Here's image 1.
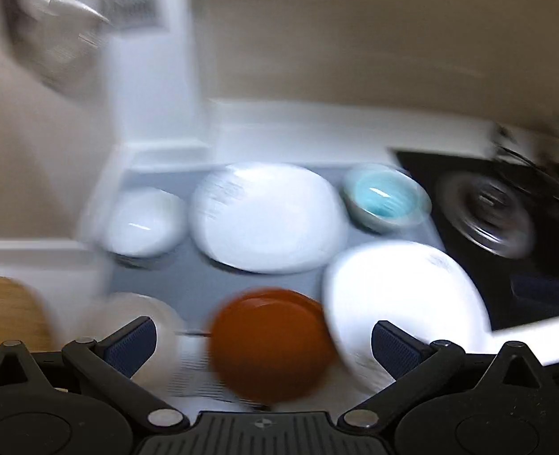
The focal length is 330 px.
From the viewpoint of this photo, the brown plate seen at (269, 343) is 359 mm away.
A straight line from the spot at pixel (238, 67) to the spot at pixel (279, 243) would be 366 mm long.
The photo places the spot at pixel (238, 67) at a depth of 588 mm.
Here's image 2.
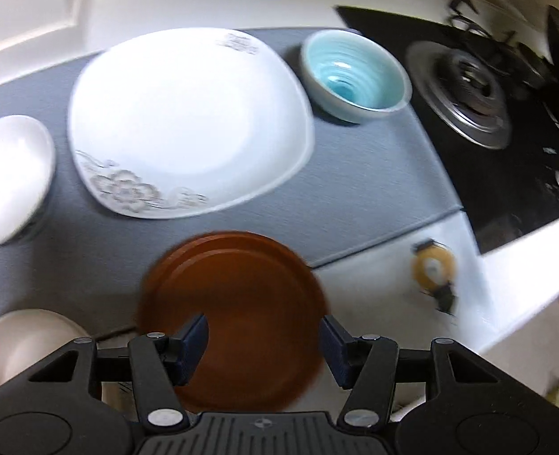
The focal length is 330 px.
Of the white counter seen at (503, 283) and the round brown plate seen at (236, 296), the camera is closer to the round brown plate.
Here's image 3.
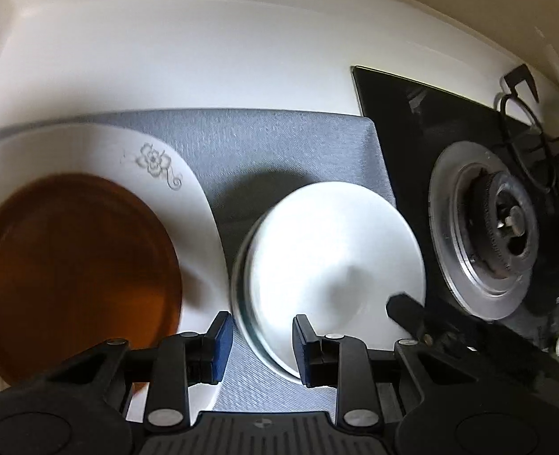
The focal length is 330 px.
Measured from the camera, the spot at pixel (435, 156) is 314 mm away.
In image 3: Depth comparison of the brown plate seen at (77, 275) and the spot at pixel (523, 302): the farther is the spot at pixel (523, 302).
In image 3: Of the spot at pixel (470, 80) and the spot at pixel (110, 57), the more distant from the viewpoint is the spot at pixel (470, 80).
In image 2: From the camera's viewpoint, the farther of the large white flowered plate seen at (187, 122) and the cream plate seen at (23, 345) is the large white flowered plate.
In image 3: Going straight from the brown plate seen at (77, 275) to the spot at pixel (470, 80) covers 501 mm.
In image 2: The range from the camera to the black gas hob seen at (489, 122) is 402 mm.
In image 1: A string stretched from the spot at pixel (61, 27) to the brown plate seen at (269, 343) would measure 425 mm.
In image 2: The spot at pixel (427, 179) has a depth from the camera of 339 mm.
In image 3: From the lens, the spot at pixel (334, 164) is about 263 mm away.
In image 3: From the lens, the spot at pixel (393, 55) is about 333 mm away.
